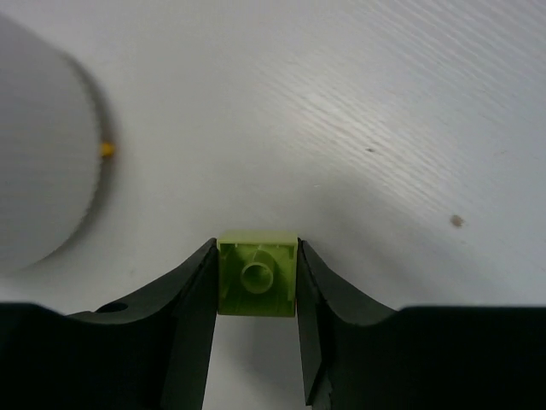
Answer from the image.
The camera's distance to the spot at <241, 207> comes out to 18.7 cm.
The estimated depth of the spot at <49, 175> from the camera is 15.5 cm.
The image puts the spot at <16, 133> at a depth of 13.7 cm.
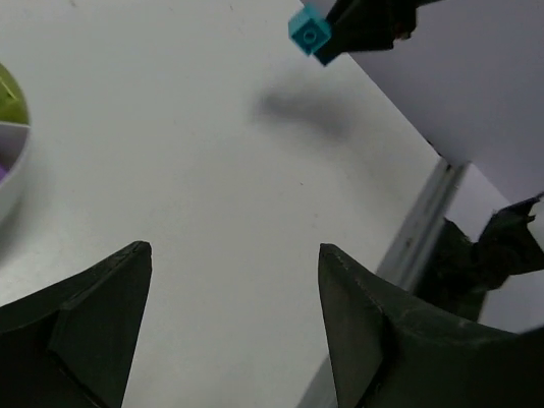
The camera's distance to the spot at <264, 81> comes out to 55.9 cm.
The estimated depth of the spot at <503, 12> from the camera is 62.3 cm.
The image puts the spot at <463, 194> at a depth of 70.6 cm.
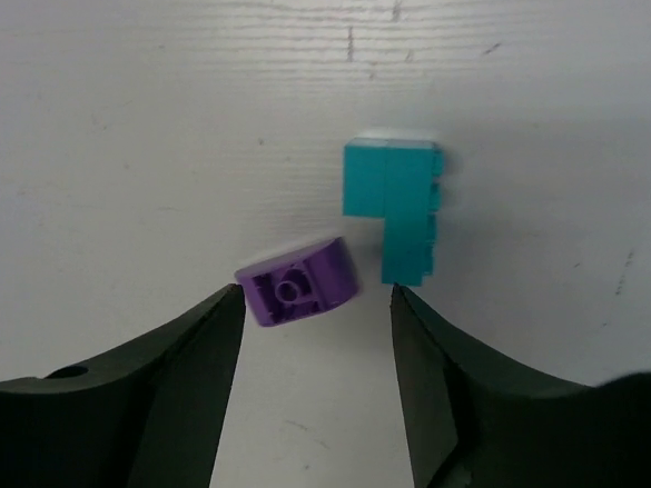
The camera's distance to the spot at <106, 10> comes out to 22.2 cm.
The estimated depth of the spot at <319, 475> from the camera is 30.1 cm.
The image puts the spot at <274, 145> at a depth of 22.8 cm.
